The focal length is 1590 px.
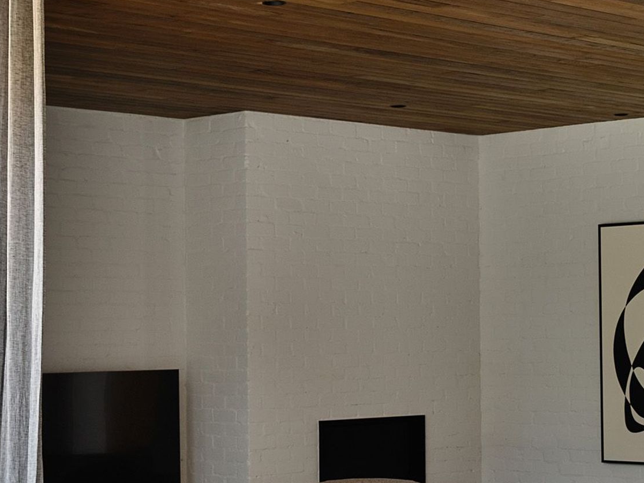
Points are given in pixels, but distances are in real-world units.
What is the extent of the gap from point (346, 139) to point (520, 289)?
61.9 inches

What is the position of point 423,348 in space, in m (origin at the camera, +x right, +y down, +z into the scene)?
(0.66, 0.69, 10.31)

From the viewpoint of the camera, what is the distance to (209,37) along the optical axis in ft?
23.6

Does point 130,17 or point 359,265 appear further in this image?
point 359,265

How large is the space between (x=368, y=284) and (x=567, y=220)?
53.2 inches

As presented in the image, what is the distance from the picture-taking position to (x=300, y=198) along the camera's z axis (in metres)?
9.70

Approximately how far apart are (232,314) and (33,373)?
167 inches

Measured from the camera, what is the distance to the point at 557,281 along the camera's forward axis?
10200 millimetres

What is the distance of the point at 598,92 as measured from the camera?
8.70 meters

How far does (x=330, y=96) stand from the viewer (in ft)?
29.3

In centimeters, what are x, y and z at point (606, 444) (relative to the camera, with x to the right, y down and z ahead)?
(178, 127, 981)

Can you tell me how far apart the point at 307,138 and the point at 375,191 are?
0.61m

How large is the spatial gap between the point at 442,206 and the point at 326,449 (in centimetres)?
183

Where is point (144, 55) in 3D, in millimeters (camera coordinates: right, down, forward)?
(-829, -872, 7668)

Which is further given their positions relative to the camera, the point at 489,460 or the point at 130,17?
the point at 489,460

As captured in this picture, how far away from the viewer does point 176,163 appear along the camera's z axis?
32.2ft

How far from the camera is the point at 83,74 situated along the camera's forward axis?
26.9 ft

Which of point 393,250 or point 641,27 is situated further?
point 393,250

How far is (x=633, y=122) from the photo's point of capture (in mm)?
9750

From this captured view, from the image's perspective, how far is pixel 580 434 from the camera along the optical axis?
32.8 ft

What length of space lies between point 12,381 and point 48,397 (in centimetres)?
362
